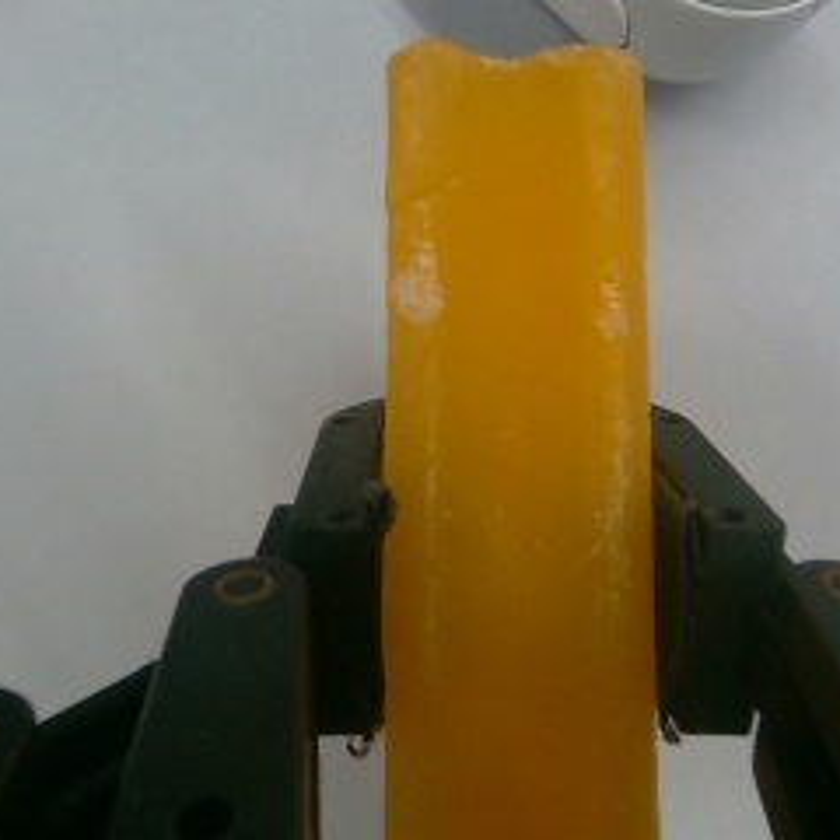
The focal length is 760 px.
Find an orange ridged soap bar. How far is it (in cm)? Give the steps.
Location: (516, 600)
Edge pixels: (387, 443), (649, 439)
Size in pixels = sqrt((649 - 387)^2 + (443 - 439)^2) = 262 px
Real size ≈ 2.9 cm
Distance = focal length * real size / size in pixels = 760 * 2.9 / 262 = 8.4 cm
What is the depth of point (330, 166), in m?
0.223
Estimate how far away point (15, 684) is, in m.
0.190
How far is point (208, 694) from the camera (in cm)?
5.7
